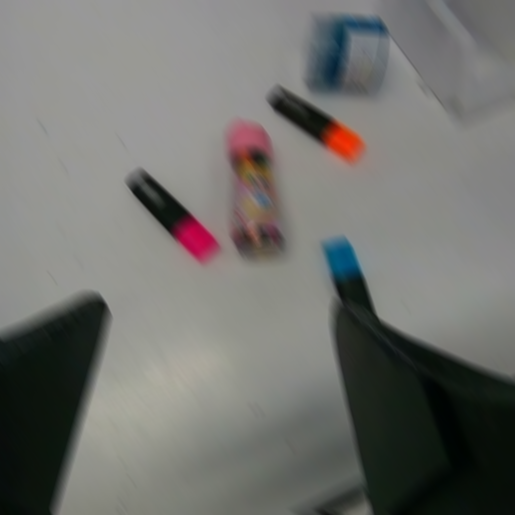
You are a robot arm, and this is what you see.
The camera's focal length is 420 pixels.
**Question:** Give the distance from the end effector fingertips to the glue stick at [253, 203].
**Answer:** Around 22.9 centimetres to the glue stick at [253, 203].

